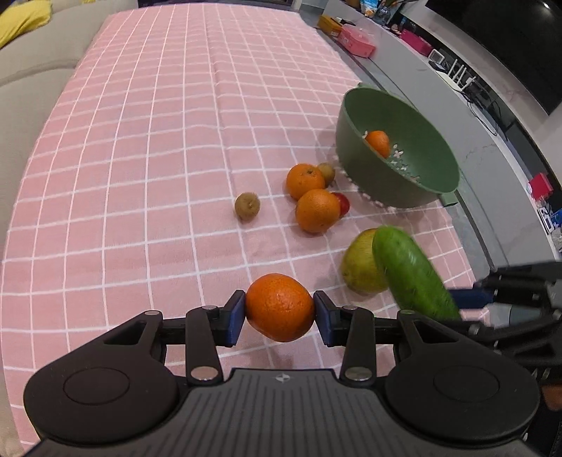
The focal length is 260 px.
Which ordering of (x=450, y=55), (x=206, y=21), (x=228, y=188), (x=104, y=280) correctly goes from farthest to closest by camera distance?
1. (x=450, y=55)
2. (x=206, y=21)
3. (x=228, y=188)
4. (x=104, y=280)

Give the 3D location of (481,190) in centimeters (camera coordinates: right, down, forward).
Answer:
(114.3, -25.6, 118.0)

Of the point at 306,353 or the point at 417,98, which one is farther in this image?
the point at 417,98

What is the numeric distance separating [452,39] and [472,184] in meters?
1.11

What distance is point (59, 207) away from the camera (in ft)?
0.70

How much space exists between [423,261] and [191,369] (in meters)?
0.16

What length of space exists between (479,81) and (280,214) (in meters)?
1.84

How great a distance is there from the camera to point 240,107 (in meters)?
0.35

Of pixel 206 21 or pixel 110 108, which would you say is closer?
pixel 110 108

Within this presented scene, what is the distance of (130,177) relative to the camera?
25.6cm

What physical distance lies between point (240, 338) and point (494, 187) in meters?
1.53

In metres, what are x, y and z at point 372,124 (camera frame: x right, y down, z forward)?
(0.147, -0.181, 0.387)

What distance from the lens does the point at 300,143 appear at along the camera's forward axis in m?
0.35

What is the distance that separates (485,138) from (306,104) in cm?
132.3

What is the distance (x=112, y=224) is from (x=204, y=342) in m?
0.22

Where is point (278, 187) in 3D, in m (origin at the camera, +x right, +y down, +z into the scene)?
(-0.005, -0.055, 0.303)

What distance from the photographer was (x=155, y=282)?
0.712 feet

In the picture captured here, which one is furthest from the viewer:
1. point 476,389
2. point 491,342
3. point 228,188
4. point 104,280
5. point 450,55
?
point 450,55

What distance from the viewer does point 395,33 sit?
150.9 centimetres

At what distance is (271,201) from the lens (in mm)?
291

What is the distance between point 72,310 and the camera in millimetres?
178

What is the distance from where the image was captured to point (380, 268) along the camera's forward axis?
17.7cm

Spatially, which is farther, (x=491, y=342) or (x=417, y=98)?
(x=417, y=98)
